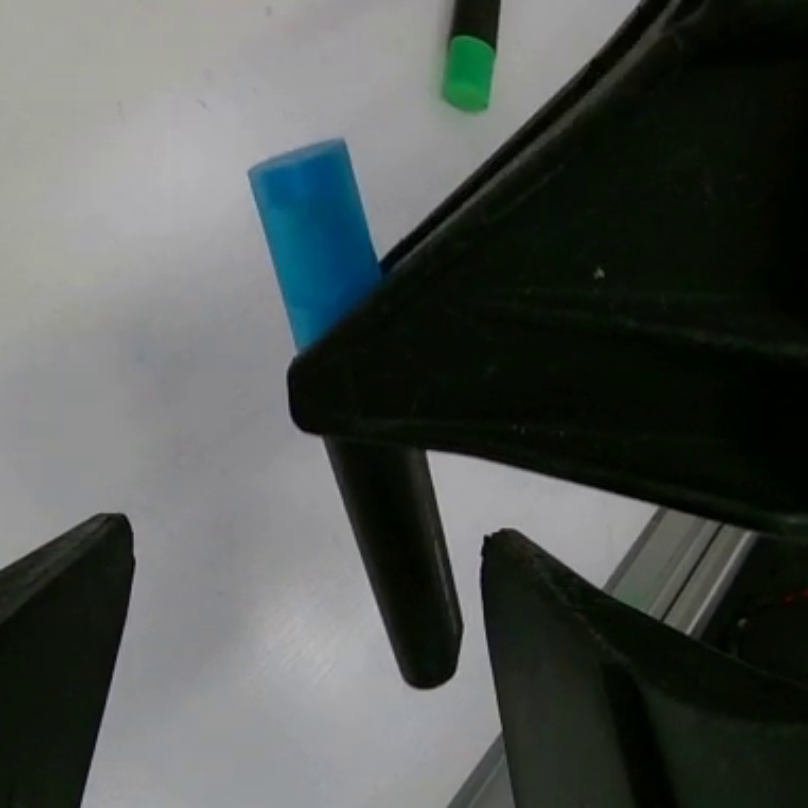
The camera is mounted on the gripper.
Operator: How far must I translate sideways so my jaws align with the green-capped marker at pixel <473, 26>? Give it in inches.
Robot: I'd say 3.0 inches to the right.
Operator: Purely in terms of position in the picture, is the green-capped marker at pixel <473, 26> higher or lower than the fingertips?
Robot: In the picture, the green-capped marker at pixel <473, 26> appears higher than the fingertips.
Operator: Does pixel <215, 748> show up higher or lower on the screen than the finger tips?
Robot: In the picture, pixel <215, 748> appears lower than the finger tips.
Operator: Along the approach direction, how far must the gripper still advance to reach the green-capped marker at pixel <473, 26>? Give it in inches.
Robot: 14.5 inches more.
